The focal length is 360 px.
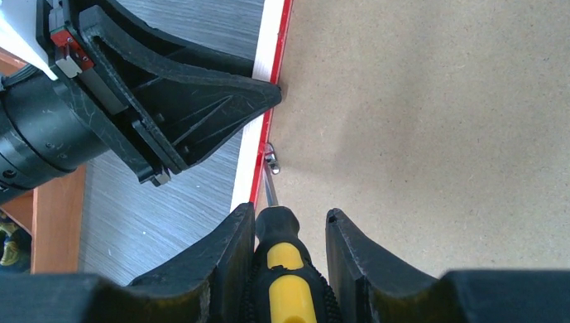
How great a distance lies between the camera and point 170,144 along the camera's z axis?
0.680 ft

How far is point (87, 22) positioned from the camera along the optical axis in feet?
0.52

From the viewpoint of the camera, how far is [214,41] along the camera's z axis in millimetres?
289

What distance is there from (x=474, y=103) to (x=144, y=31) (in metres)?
0.19

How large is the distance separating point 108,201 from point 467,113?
1.168 ft

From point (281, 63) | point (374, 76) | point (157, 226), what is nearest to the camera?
point (374, 76)

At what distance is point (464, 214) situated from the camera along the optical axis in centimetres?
19.9

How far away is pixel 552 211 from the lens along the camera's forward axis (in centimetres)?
17.7

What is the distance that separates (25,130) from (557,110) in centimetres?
26.6

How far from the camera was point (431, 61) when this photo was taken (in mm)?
199

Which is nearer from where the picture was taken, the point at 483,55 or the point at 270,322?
the point at 270,322

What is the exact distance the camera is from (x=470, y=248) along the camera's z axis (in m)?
0.20

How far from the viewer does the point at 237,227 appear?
119 mm

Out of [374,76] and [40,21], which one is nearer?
[40,21]

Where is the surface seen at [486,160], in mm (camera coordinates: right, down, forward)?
(110, -1, 190)

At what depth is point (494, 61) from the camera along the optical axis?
0.18m

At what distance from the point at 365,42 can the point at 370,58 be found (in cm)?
1.0

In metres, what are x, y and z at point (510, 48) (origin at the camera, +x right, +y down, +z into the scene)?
(0.116, -0.058, 0.179)

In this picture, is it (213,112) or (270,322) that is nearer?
(270,322)

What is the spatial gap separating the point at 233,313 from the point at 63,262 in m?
0.41

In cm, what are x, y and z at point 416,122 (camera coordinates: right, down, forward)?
(7.7, -2.3, 20.7)

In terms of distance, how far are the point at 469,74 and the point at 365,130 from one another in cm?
6.6

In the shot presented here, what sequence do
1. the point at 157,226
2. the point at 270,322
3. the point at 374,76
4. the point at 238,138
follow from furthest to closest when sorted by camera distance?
the point at 157,226 → the point at 238,138 → the point at 374,76 → the point at 270,322
